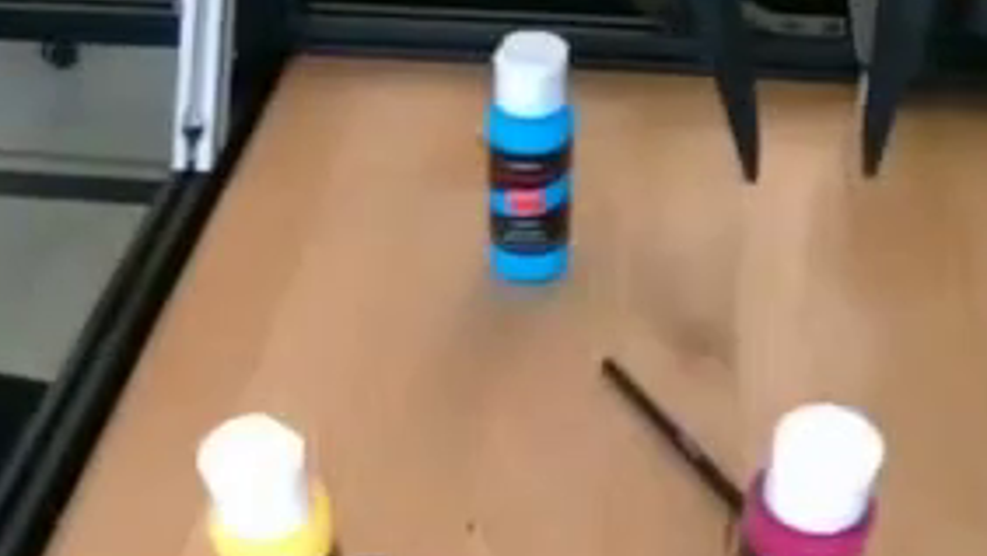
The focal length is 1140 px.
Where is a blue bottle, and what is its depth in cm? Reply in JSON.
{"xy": [530, 148], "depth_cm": 42.8}
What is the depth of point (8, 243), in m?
1.895
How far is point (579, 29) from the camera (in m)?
0.582
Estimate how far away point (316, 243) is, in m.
0.502
